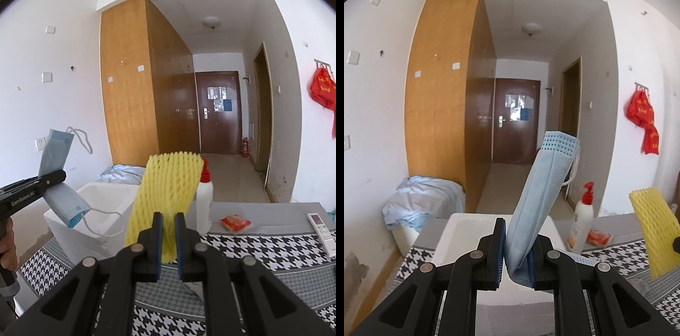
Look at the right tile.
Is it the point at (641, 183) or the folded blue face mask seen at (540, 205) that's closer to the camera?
folded blue face mask seen at (540, 205)

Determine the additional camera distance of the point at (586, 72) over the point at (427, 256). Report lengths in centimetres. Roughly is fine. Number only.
128

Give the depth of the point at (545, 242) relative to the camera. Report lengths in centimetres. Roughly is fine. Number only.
8

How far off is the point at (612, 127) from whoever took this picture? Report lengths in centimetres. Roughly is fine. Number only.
125

